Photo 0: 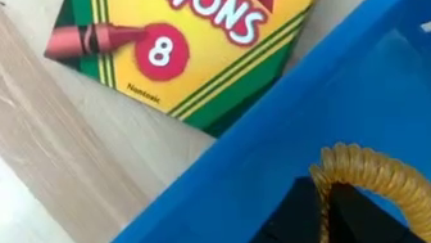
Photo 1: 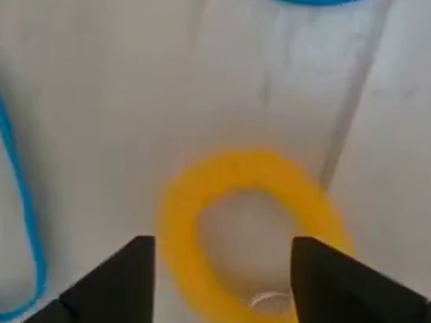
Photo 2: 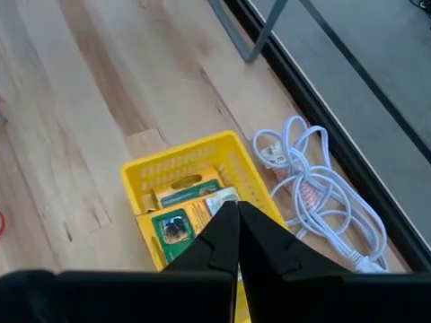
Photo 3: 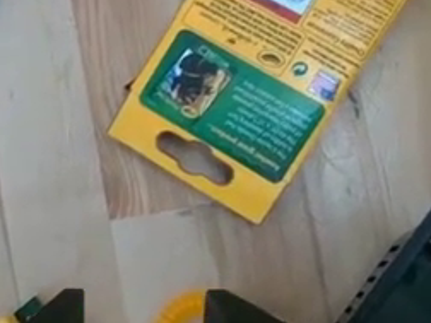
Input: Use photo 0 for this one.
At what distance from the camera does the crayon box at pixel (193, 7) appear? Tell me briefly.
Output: Its depth is about 13 cm.
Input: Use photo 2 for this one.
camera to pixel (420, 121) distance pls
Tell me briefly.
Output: Close to 178 cm.
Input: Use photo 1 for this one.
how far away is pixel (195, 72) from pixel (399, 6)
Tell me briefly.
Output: Close to 5 cm.
